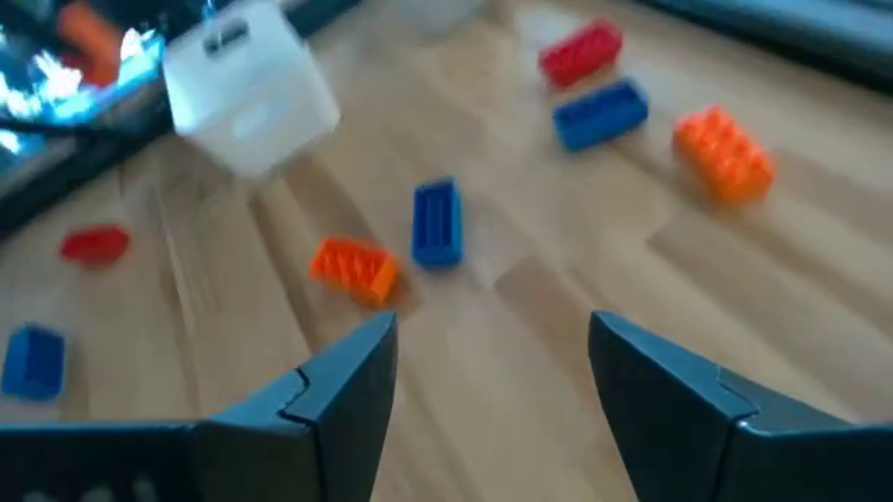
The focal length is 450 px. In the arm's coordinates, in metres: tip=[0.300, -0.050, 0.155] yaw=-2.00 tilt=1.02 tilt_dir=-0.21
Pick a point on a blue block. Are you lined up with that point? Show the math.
Blue block: at (609, 112)
Spot straight below the gripper: (580, 461)
Error right in the image ≈ 0.059 m
Error up in the image ≈ 0.232 m
Image right, in the arm's axes = (cos(yaw), sin(yaw)) = (cos(-2.00), sin(-2.00)) = (-0.416, -0.909)
Image up, in the arm's axes = (-sin(yaw), cos(yaw)) = (0.909, -0.416)
Move = error right · image right + error up · image up = 0.059 · (-0.416, -0.909) + 0.232 · (0.909, -0.416) = (0.186, -0.150) m
New position = tip + move = (0.300, -0.050) + (0.186, -0.150) = (0.486, -0.200) m
Distance to move = √(0.186² + (-0.150)²) = 0.239 m
Lined up (within 0.02 m)? 0.239 ≥ 0.02, so no
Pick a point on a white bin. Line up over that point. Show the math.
White bin: at (249, 92)
Spot straight below the gripper: (580, 461)
Error right in the image ≈ -0.228 m
Error up in the image ≈ 0.292 m
Image right, in the arm's axes = (cos(yaw), sin(yaw)) = (cos(-2.00), sin(-2.00)) = (-0.416, -0.909)
Image up, in the arm's axes = (-sin(yaw), cos(yaw)) = (0.909, -0.416)
Move = error right · image right + error up · image up = -0.228 · (-0.416, -0.909) + 0.292 · (0.909, -0.416) = (0.360, 0.086) m
New position = tip + move = (0.300, -0.050) + (0.360, 0.086) = (0.660, 0.036) m
Distance to move = √(0.360² + 0.086²) = 0.370 m
Lined up to begin with (within 0.02 m)? 0.370 ≥ 0.02, so no
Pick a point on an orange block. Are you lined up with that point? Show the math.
Orange block: at (727, 155)
Spot straight below the gripper: (580, 461)
Error right in the image ≈ 0.120 m
Error up in the image ≈ 0.168 m
Image right, in the arm's axes = (cos(yaw), sin(yaw)) = (cos(-2.00), sin(-2.00)) = (-0.416, -0.909)
Image up, in the arm's axes = (-sin(yaw), cos(yaw)) = (0.909, -0.416)
Move = error right · image right + error up · image up = 0.120 · (-0.416, -0.909) + 0.168 · (0.909, -0.416) = (0.103, -0.179) m
New position = tip + move = (0.300, -0.050) + (0.103, -0.179) = (0.403, -0.229) m
Distance to move = √(0.103² + (-0.179)²) = 0.207 m
Lined up (within 0.02 m)? 0.207 ≥ 0.02, so no
